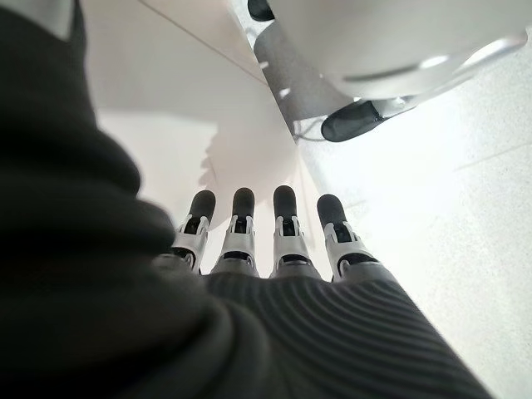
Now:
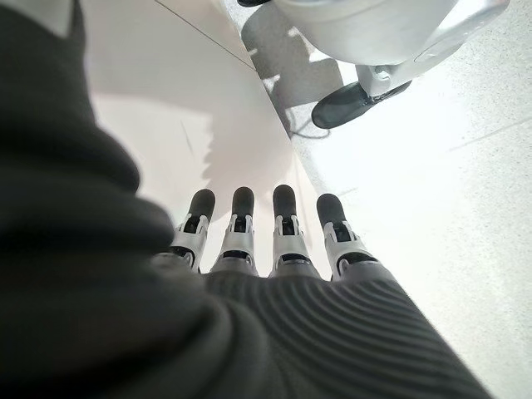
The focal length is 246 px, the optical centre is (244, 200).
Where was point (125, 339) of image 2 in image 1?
on the gripper
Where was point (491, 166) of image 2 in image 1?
[500, 185]
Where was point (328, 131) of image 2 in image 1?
[337, 145]
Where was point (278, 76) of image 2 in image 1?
[289, 89]
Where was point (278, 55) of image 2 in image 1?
[289, 69]
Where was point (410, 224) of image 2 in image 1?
[417, 240]
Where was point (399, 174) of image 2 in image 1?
[407, 190]
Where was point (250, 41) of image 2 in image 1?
[262, 54]
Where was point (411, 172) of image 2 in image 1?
[419, 188]
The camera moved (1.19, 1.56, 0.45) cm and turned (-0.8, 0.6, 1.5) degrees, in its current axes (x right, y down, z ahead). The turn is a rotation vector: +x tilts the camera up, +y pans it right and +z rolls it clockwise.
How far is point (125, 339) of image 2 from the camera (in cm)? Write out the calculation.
In image 1: it moves with the camera, so can't triangulate
Estimated depth ≈ 4.6 cm
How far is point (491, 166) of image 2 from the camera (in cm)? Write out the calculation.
In image 1: (500, 185)
Lens distortion: small
With the camera's turn undone = (500, 185) rotated by (0.8, -0.6, -1.5) degrees = (494, 175)
Disparity in y = 175 − 166 = 9 px, too small to triangulate
Estimated depth ≈ 44.1 cm
